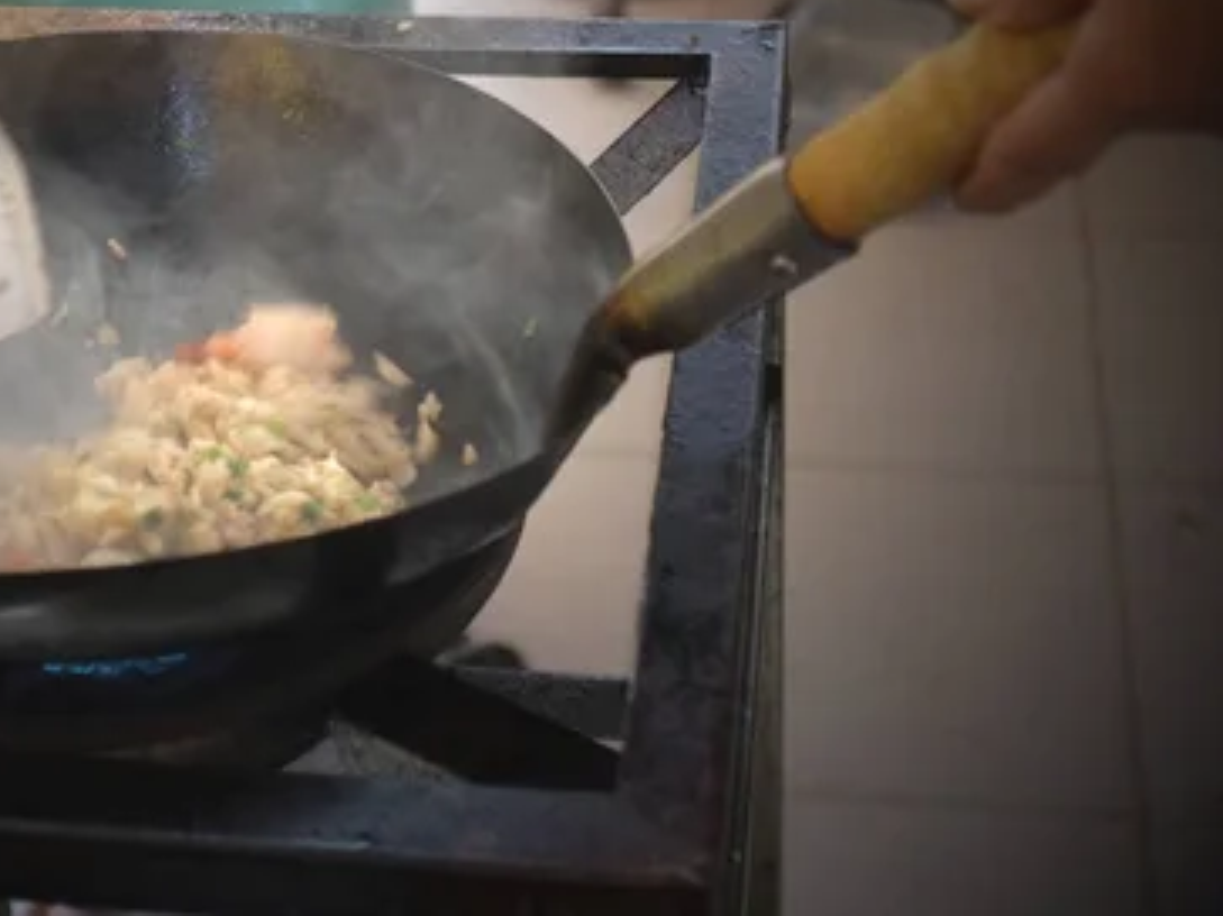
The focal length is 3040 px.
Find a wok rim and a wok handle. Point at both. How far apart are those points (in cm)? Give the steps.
Wok rim: pixel (180, 564), depth ≈ 83.0 cm
Wok handle: pixel (810, 210), depth ≈ 81.7 cm
Difference across the image ≈ 19.5 cm
Depth difference = 83.0 − 81.7 = 1.3 cm
Straight-line distance = √(difference across the image² + depth difference²) = √(19.5² + 1.3²) = 19.5 cm
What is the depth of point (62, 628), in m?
0.848
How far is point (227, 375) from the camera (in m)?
1.111
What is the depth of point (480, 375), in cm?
112.2
